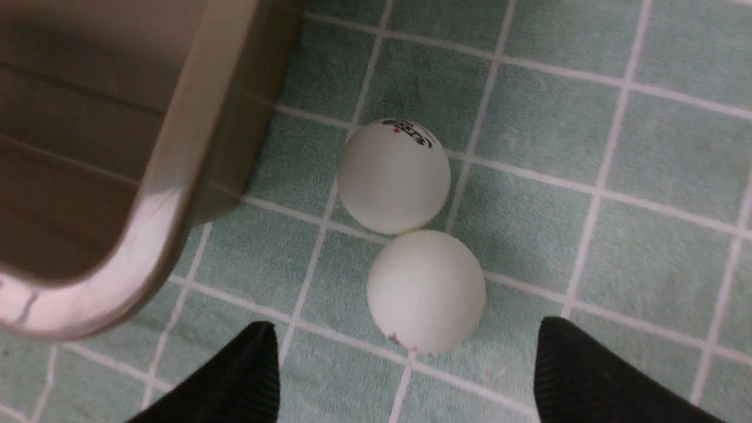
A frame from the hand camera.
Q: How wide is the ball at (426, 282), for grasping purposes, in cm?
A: ~4.1 cm.
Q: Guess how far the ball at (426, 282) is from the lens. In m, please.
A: ~0.178 m.
